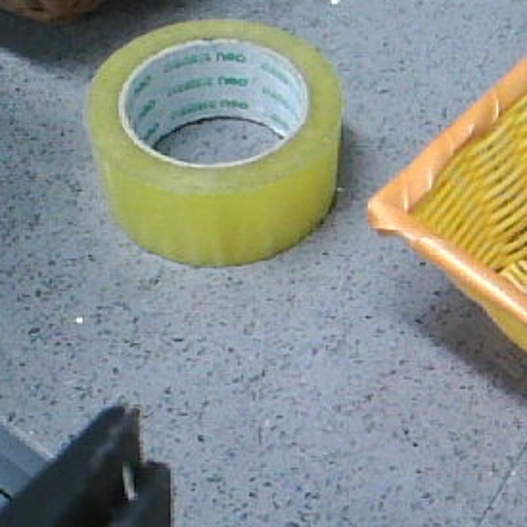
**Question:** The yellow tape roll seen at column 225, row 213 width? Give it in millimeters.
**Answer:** 101 mm

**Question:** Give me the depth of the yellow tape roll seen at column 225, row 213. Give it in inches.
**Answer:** 15.0 in

